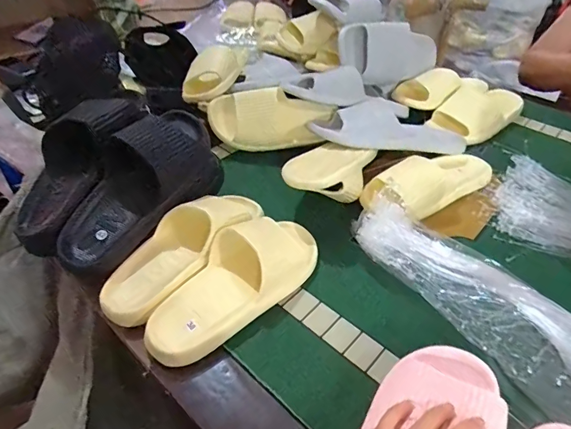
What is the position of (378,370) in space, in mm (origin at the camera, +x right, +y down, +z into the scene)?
(101, 169, 442)

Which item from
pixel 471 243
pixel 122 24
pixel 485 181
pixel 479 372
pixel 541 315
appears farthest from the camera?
pixel 122 24

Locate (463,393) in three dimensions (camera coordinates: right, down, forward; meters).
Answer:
(0.163, 0.163, 0.371)

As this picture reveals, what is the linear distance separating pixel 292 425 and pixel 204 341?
126 millimetres

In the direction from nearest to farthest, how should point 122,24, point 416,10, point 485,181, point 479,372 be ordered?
point 479,372, point 485,181, point 122,24, point 416,10

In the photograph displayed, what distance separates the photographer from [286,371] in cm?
44.2

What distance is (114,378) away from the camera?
0.706 metres

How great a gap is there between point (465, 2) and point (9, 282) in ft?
5.322

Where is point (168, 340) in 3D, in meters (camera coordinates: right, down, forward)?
(-0.127, 0.137, 0.442)

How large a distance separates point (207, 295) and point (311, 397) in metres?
0.163

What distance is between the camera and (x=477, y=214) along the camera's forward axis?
2.104 ft

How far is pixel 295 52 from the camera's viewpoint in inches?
37.48

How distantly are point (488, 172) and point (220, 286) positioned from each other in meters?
0.513

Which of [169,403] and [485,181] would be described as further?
[169,403]

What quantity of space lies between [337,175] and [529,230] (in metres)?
0.303

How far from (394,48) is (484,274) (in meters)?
0.510

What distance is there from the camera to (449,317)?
0.487 metres

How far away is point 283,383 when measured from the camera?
433 mm

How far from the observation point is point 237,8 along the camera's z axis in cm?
133.7

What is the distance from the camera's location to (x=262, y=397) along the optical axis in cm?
41.7

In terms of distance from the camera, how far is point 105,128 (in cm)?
60.9

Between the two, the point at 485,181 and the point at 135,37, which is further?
the point at 135,37

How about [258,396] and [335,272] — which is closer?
[258,396]
